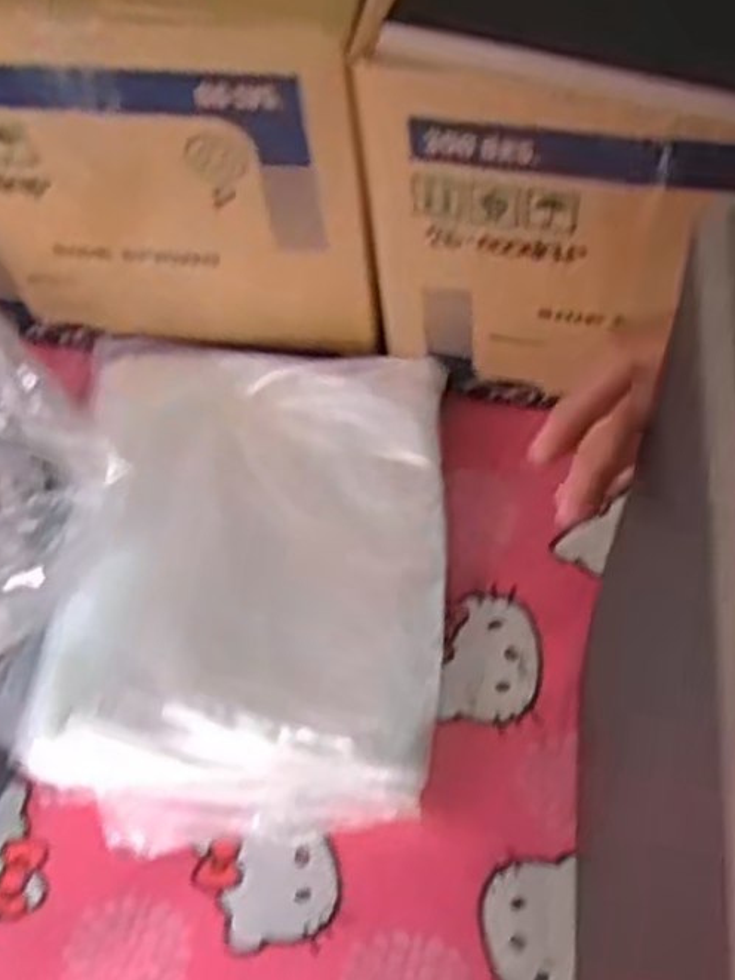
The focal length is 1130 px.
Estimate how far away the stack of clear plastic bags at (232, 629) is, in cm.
66.5
